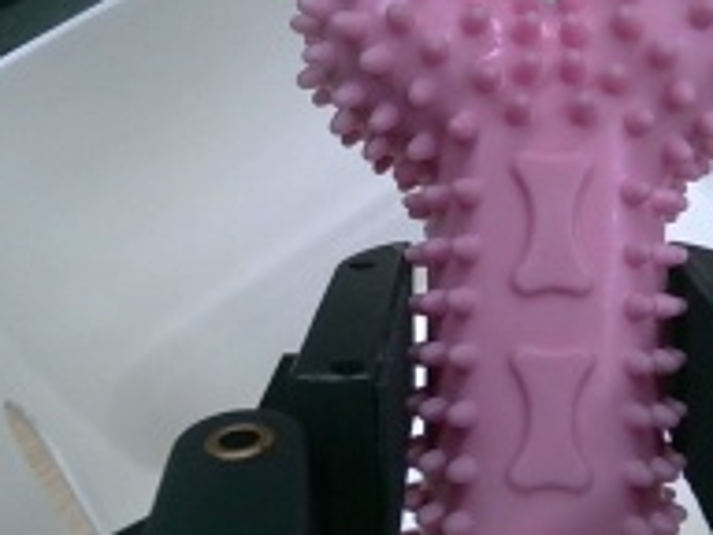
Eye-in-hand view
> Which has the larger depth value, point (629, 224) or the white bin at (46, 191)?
white bin at (46, 191)
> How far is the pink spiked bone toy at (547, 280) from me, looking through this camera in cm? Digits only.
7.2
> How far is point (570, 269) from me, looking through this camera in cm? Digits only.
7.2
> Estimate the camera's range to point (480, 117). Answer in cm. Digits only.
7.6
